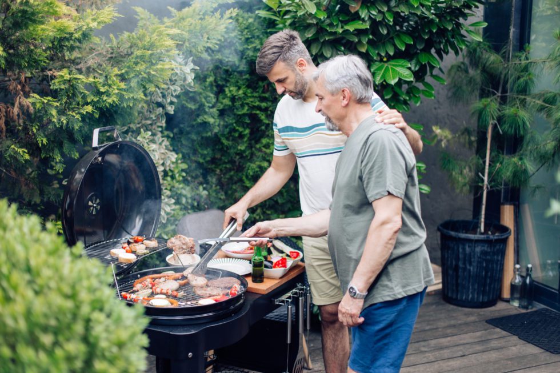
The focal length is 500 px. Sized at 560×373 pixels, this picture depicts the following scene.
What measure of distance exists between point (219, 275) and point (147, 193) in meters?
0.83

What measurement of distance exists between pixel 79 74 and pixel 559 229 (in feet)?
15.2

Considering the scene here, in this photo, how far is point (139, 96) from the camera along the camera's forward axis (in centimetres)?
350

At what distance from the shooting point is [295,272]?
2.82 meters

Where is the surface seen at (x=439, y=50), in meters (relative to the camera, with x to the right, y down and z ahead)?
(1.37, -1.17, 4.32)

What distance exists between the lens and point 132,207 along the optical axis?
3.06m

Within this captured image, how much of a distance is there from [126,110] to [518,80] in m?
3.60

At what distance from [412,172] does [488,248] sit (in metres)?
2.97

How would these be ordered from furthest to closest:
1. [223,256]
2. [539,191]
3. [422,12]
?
[539,191], [422,12], [223,256]

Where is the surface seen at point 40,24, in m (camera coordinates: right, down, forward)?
(-1.45, -0.98, 3.05)

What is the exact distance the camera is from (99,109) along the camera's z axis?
11.3ft

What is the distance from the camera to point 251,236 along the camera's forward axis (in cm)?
267

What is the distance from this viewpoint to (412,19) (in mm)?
4129

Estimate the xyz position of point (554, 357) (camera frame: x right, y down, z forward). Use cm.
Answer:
(215, 134, 394)

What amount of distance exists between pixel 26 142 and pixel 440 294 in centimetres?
422

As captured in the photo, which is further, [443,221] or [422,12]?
[443,221]

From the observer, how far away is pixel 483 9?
5508 mm

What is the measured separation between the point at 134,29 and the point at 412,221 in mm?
2982

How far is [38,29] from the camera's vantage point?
9.96 ft

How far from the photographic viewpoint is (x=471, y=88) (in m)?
4.99

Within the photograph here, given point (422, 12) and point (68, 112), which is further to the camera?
point (422, 12)

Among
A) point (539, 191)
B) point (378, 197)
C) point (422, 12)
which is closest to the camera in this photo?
point (378, 197)
